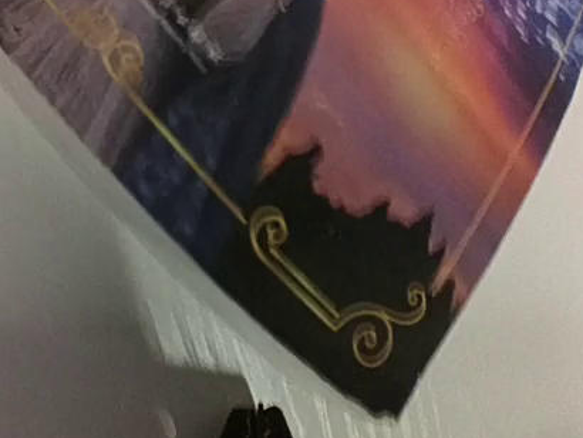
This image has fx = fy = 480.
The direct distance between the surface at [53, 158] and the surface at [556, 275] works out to 17 centimetres.
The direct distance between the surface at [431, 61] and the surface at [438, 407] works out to 10 centimetres.
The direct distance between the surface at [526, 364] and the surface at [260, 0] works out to 15 centimetres.
